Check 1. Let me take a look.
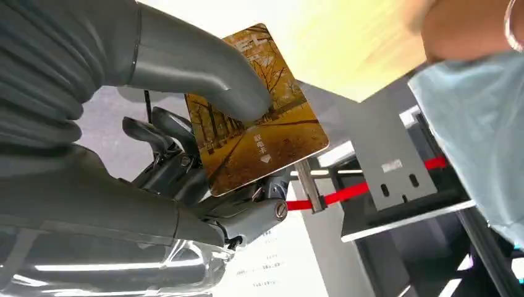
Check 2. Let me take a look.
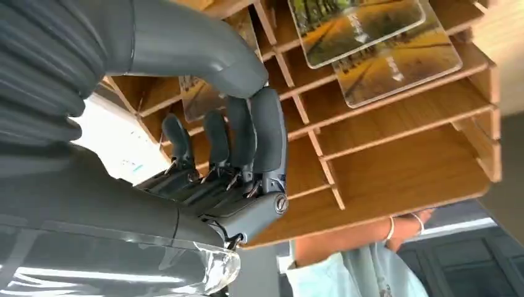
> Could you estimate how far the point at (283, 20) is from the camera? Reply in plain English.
Around 15.7 cm.
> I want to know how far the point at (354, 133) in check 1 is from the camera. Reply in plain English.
107.2 cm from the camera.
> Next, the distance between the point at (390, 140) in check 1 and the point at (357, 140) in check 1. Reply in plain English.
Best guess: 11.9 cm.
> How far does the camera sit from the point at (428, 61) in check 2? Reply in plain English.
Maybe 12.9 cm.
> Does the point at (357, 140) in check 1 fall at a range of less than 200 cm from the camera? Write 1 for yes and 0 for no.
1
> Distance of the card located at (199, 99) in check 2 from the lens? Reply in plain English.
The card located at (199, 99) in check 2 sits about 15.6 cm away.
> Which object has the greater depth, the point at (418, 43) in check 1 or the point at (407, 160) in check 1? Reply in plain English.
The point at (407, 160) in check 1 sits farther back.
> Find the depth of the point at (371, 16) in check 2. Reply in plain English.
Estimated at 12.5 cm.
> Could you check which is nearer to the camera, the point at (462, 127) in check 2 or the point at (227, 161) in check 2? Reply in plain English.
It looks like the point at (227, 161) in check 2 is nearer.
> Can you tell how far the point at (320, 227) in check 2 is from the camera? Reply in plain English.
About 20.8 cm from the camera.
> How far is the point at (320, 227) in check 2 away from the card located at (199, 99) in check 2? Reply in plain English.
About 13.3 cm, straight-line.
